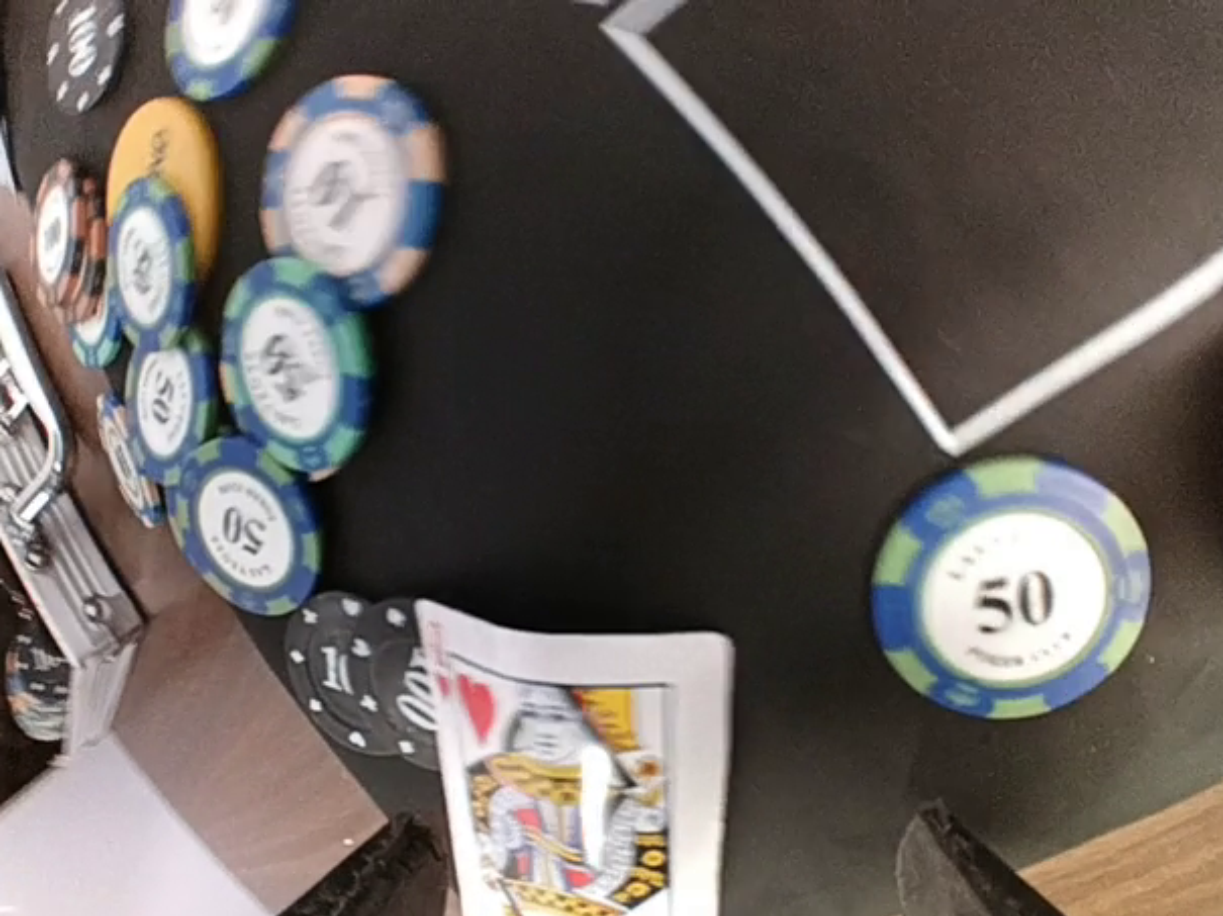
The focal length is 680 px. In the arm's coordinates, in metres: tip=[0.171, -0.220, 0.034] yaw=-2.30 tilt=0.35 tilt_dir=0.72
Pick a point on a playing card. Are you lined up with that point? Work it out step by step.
Playing card: at (581, 743)
Where the gripper would land: (709, 779)
Error right in the image ≈ -0.020 m
Error up in the image ≈ 0.008 m
Image right, in the arm's axes = (cos(yaw), sin(yaw)) = (cos(-2.30), sin(-2.30)) = (-0.666, -0.746)
Image up, in the arm's axes = (-sin(yaw), cos(yaw)) = (0.746, -0.666)
Move = error right × image right + error up × image up = -0.020 × (-0.666, -0.746) + 0.008 × (0.746, -0.666) = (0.019, 0.010) m
New position = tip + move = (0.171, -0.220) + (0.019, 0.010) = (0.190, -0.210) m
Length of the move = √(0.019² + 0.010²) = 0.021 m
Lined up (within 0.02 m)? 0.021 ≥ 0.02, so no
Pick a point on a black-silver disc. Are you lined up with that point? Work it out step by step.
Black-silver disc: at (389, 627)
Where the gripper would land: (709, 779)
Error right in the image ≈ -0.065 m
Error up in the image ≈ 0.016 m
Image right, in the arm's axes = (cos(yaw), sin(yaw)) = (cos(-2.30), sin(-2.30)) = (-0.666, -0.746)
Image up, in the arm's axes = (-sin(yaw), cos(yaw)) = (0.746, -0.666)
Move = error right × image right + error up × image up = -0.065 × (-0.666, -0.746) + 0.016 × (0.746, -0.666) = (0.055, 0.038) m
New position = tip + move = (0.171, -0.220) + (0.055, 0.038) = (0.226, -0.182) m
Length of the move = √(0.055² + 0.038²) = 0.067 m
Lined up (within 0.02 m)? 0.067 ≥ 0.02, so no
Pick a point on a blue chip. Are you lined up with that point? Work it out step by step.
Blue chip: at (1013, 571)
Where the gripper would land: (709, 779)
Error right in the image ≈ 0.041 m
Error up in the image ≈ 0.044 m
Image right, in the arm's axes = (cos(yaw), sin(yaw)) = (cos(-2.30), sin(-2.30)) = (-0.666, -0.746)
Image up, in the arm's axes = (-sin(yaw), cos(yaw)) = (0.746, -0.666)
Move = error right × image right + error up × image up = 0.041 × (-0.666, -0.746) + 0.044 × (0.746, -0.666) = (0.006, -0.060) m
New position = tip + move = (0.171, -0.220) + (0.006, -0.060) = (0.177, -0.280) m
Length of the move = √(0.006² + (-0.060)²) = 0.060 m
Lined up (within 0.02 m)? 0.060 ≥ 0.02, so no
